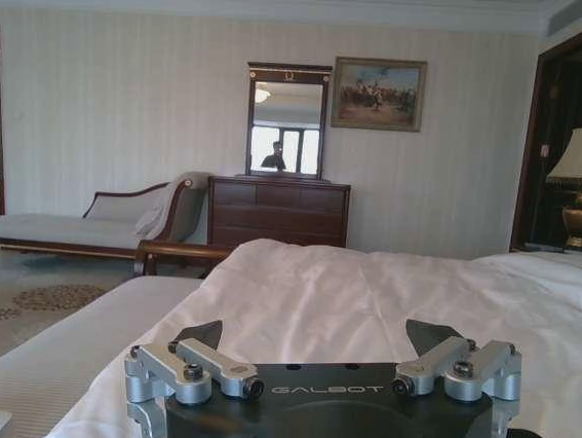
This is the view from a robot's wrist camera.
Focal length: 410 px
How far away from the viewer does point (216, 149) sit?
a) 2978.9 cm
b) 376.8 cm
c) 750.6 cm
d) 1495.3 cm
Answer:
b
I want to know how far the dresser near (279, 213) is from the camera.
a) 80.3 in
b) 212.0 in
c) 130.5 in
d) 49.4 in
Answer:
c
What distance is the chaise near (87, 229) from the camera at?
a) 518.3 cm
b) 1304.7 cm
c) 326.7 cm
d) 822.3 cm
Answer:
c
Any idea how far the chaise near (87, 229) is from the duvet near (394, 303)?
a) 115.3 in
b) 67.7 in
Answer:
a
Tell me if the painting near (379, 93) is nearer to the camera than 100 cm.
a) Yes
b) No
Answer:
b
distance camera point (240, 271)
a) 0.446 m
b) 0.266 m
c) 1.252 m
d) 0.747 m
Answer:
c
